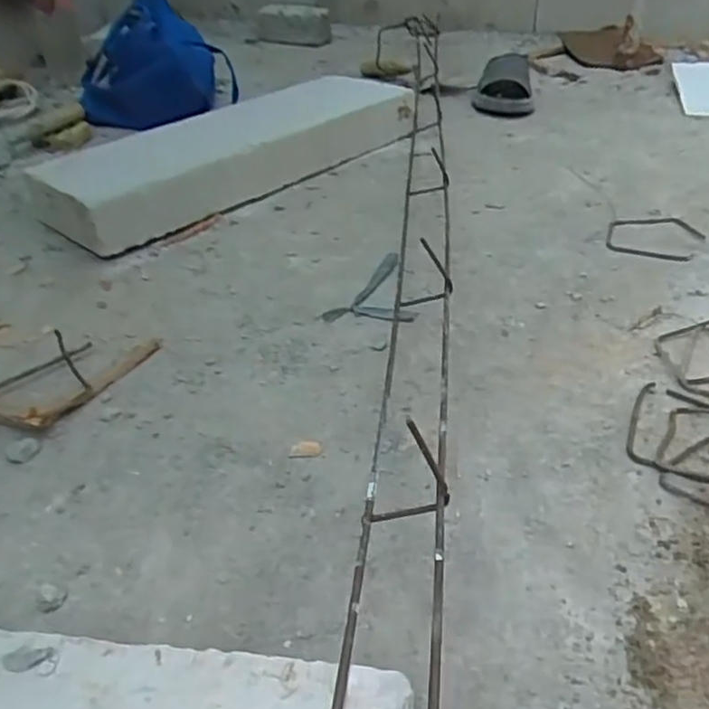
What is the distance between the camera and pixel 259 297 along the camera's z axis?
2.653 ft

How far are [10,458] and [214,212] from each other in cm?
47.6

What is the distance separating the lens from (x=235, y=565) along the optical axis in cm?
50.9

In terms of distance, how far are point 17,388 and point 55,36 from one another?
1261 mm

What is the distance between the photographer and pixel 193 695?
353 millimetres

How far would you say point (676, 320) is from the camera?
2.377ft

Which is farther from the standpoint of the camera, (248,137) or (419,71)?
(419,71)

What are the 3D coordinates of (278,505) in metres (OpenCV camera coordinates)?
(-0.060, 0.119, 0.556)

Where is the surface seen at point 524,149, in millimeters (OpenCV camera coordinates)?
(280, -336, 1147)

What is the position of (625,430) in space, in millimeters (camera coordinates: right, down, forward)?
(233, 66, 603)

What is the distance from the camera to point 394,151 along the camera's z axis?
1.16m

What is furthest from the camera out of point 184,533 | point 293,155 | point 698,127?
point 698,127

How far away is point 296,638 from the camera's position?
45.8 cm

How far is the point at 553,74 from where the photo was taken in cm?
149.8

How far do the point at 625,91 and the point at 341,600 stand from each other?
1275 millimetres

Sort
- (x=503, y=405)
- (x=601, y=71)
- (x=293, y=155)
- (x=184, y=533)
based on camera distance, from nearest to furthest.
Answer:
1. (x=184, y=533)
2. (x=503, y=405)
3. (x=293, y=155)
4. (x=601, y=71)

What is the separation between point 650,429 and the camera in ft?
1.97

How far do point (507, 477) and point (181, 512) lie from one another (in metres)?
0.26

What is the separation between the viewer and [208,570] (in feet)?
1.67

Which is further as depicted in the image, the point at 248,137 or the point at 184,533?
the point at 248,137

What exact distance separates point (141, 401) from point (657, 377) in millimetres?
489

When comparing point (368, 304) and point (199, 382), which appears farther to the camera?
point (368, 304)

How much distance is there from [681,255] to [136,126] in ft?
3.36
